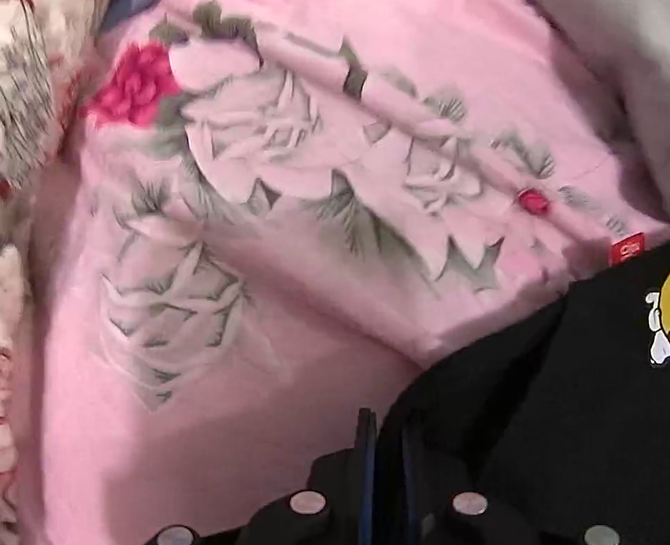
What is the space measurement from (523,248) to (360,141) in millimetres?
80

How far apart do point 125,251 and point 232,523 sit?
4.07 inches

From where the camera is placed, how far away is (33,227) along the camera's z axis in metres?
0.152

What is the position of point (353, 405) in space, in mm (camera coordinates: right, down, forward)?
(5, 42, 130)

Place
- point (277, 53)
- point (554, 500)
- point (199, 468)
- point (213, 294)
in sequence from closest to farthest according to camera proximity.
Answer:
1. point (554, 500)
2. point (199, 468)
3. point (213, 294)
4. point (277, 53)

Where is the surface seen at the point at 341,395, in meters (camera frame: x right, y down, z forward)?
(0.002, 0.038, 0.131)

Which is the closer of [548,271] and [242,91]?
[548,271]

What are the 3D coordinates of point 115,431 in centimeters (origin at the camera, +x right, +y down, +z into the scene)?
(-7.5, 5.1, 12.2)

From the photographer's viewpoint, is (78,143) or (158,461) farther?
(78,143)

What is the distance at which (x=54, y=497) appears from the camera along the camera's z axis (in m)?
0.109

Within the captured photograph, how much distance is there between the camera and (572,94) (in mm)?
200

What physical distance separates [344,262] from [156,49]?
0.166 m

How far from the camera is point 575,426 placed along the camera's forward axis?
100 millimetres

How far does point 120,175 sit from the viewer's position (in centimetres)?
16.3

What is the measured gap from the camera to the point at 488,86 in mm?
198

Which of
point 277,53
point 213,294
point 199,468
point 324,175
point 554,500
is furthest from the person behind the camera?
point 277,53

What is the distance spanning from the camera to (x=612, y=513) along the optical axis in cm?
9.0

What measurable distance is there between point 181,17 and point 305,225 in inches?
6.47

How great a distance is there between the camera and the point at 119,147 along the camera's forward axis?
0.168 meters

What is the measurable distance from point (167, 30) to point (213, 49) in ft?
0.138

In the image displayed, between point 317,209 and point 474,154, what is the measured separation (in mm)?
72

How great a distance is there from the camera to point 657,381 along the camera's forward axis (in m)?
0.108

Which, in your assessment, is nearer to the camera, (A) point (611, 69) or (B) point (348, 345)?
(B) point (348, 345)
